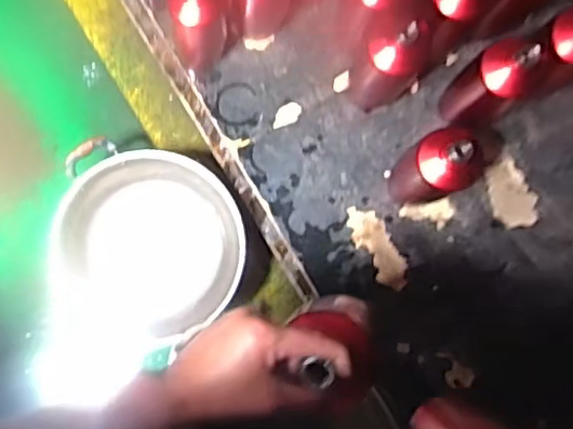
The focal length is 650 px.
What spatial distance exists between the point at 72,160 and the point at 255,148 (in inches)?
12.80

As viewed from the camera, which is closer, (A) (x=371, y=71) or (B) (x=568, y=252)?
(A) (x=371, y=71)

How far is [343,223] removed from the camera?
1023 mm

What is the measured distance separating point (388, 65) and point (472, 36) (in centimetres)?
25.9

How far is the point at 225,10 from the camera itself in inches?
37.64

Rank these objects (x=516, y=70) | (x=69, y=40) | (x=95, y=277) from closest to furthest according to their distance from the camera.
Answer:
(x=516, y=70), (x=95, y=277), (x=69, y=40)

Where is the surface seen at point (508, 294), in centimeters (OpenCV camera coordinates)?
(32.1, 12.3, 107.1)

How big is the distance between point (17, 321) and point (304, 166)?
0.681 meters

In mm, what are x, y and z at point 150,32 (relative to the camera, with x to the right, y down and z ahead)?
(-267, -353, 1243)

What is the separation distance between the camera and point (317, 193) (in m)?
1.019

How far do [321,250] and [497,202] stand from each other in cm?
26.7

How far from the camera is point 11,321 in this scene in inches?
48.95

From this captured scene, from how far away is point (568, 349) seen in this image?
110.8 centimetres

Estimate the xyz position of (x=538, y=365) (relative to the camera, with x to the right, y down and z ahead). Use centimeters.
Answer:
(38.1, 24.0, 111.9)

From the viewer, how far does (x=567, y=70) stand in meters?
0.930

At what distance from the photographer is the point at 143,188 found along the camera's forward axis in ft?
3.733

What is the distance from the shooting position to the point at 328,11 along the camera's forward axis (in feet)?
3.436

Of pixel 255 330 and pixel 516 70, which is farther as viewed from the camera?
pixel 516 70

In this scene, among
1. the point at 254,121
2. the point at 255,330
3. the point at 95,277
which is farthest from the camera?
the point at 95,277

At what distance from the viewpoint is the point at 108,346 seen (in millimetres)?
1153

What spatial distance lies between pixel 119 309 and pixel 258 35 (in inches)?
21.17

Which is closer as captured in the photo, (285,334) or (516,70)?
(285,334)

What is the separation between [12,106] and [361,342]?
2.813 ft
